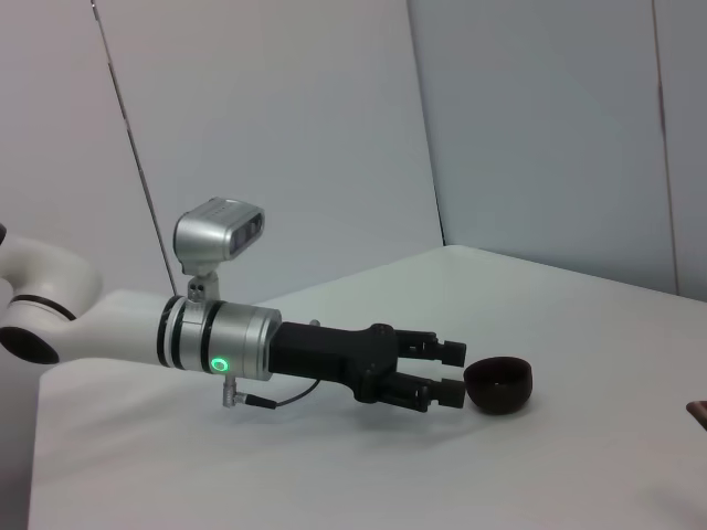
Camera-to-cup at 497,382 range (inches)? Somewhere near 20.7 inches.
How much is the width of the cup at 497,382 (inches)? About 1.9 inches, judging by the image.
